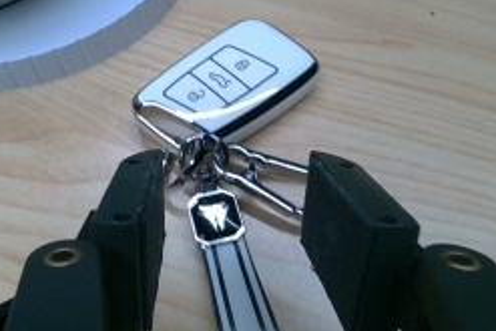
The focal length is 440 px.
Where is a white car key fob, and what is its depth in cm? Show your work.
Pixel: (227, 87)
Endpoints: (159, 139), (292, 40)
Apparent size = sqrt((292 - 159)^2 + (139 - 40)^2) = 166 px
Real size: about 6.4 cm
Distance = focal length * real size / apparent size = 440 * 6.4 / 166 = 17.0 cm
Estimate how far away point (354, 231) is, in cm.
7.8
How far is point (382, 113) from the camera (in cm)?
16.6
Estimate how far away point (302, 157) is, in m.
0.159
